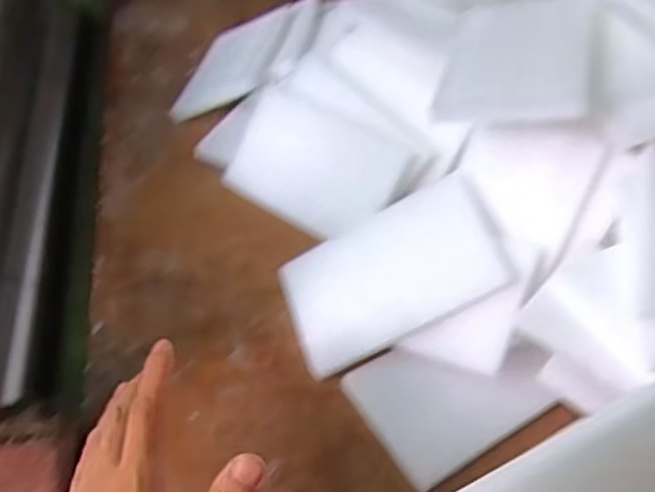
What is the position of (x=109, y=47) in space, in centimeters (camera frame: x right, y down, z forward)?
(-28.1, -25.5, 86.6)

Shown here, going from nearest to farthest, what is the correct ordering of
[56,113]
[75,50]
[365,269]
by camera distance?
[365,269] < [56,113] < [75,50]

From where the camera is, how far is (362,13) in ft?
2.213

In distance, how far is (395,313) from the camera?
20.57 inches

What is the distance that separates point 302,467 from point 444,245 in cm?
21.0

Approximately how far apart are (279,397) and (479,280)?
7.35 inches

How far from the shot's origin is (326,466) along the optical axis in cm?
47.4

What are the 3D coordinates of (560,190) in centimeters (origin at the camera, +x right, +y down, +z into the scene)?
(18.5, -4.4, 50.0)

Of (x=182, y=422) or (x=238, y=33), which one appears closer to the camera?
(x=182, y=422)

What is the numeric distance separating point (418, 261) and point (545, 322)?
0.121 meters

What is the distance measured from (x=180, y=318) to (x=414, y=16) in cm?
36.2

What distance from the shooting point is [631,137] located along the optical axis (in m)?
0.477

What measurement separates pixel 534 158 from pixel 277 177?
25.9 cm

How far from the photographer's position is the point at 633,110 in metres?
0.477

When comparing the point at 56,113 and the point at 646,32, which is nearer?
the point at 646,32

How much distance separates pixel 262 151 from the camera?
667mm

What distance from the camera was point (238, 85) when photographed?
73.2 centimetres

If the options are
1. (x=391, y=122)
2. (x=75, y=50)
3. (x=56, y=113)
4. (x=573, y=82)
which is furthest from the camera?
(x=75, y=50)

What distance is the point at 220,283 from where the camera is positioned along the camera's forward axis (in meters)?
0.603

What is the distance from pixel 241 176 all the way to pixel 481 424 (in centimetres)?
34.6

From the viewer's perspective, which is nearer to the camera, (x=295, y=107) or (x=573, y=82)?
(x=573, y=82)

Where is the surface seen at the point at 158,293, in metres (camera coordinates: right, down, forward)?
(-0.153, 0.044, 0.594)

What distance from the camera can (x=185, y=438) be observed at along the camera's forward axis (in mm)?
480
